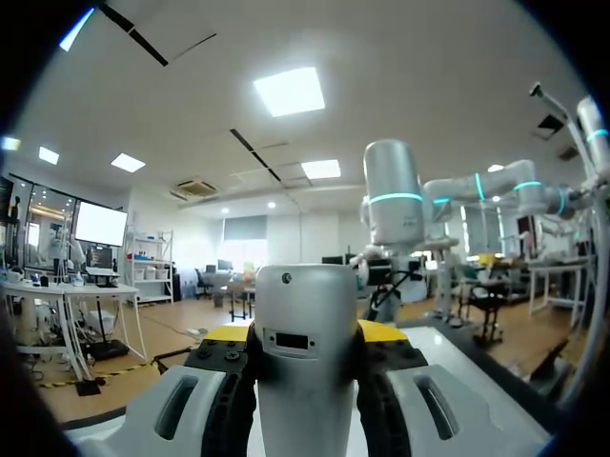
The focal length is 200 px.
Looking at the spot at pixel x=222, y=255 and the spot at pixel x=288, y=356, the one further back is the spot at pixel x=222, y=255.
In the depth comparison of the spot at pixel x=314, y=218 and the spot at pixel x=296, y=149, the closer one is the spot at pixel x=296, y=149.
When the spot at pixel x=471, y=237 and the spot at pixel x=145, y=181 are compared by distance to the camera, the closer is the spot at pixel x=145, y=181.
